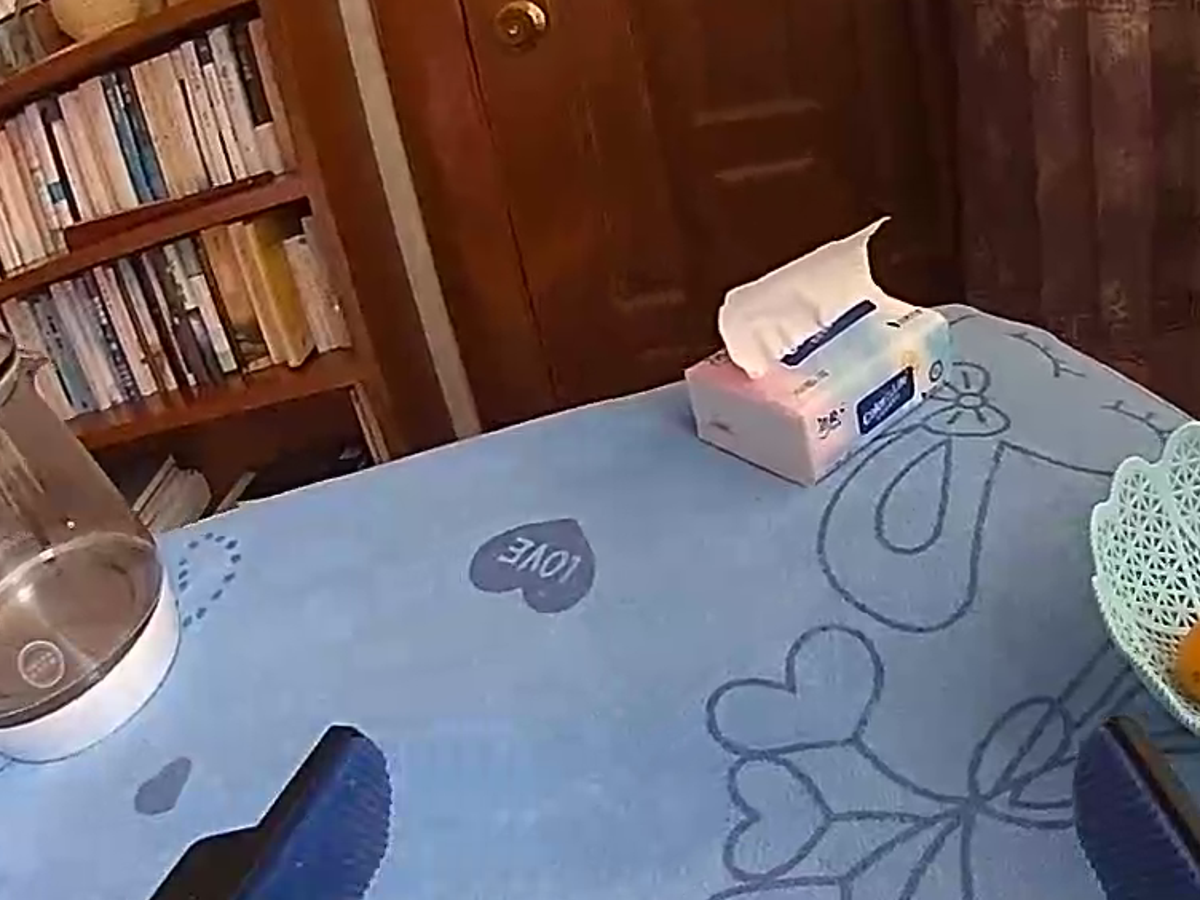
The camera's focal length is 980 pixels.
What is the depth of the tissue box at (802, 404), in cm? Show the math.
True size: about 14.9 cm
Edges: (702, 438), (949, 355)
Apparent size = sqrt((949 - 702)^2 + (438 - 355)^2) = 261 px
Distance from the camera = focal length * true size / apparent size = 980 * 14.9 / 261 = 55.9 cm
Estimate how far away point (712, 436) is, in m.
0.556
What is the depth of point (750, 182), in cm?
140.1
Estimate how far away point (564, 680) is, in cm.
41.2
